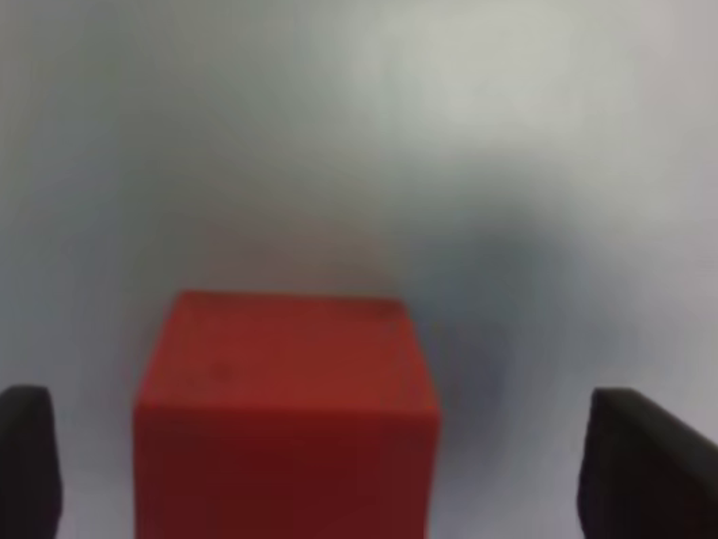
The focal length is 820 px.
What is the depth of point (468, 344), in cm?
14.2
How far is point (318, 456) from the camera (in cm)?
11.4
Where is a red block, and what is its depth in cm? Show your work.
Pixel: (288, 420)
Endpoints: (135, 415), (439, 415)
Size in pixels = 439 − 135 = 304 px
True size ≈ 4.1 cm
Depth = focal length × true size ÷ size in pixels = 820 × 4.1 ÷ 304 = 11.1 cm
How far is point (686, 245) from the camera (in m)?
0.137
